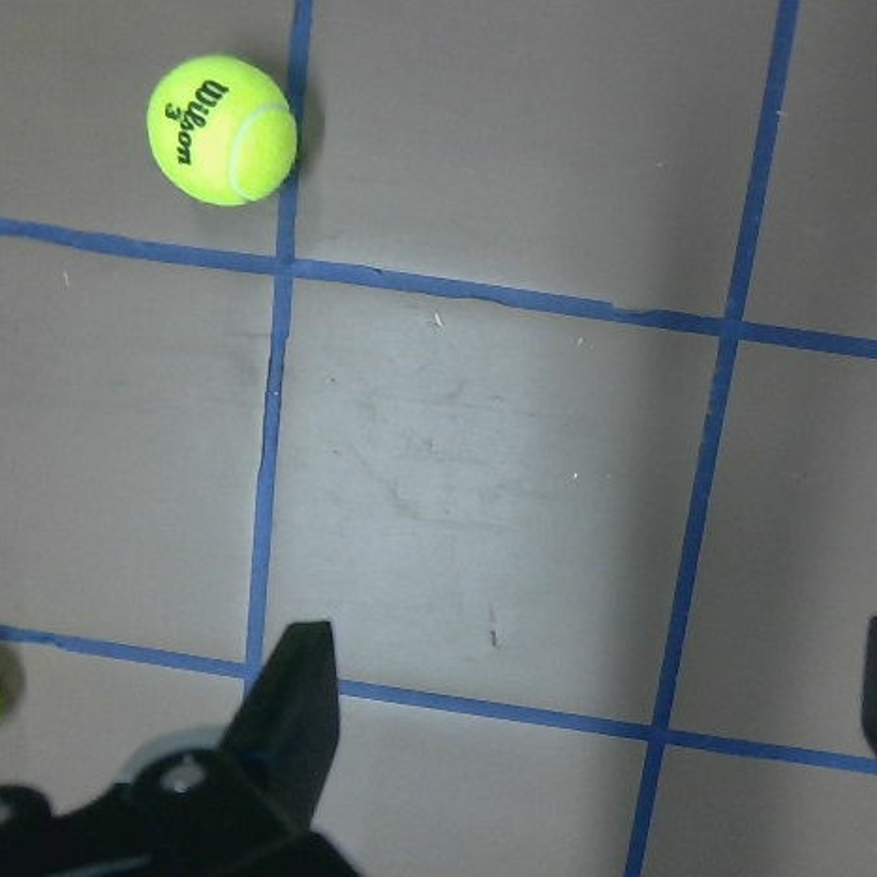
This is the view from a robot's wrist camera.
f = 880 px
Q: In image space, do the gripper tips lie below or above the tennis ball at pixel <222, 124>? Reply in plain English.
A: In the image, the gripper tips are below the tennis ball at pixel <222, 124>.
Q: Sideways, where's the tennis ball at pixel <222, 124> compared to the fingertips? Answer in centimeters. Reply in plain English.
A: Laterally, the tennis ball at pixel <222, 124> lies away from the gripper tips by 15.7 cm to the left.
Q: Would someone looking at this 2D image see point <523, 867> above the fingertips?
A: No.
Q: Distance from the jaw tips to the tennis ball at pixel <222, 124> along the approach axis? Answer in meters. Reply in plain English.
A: Along where the gripper points, the separation between its tips and the tennis ball at pixel <222, 124> is 0.258 m.
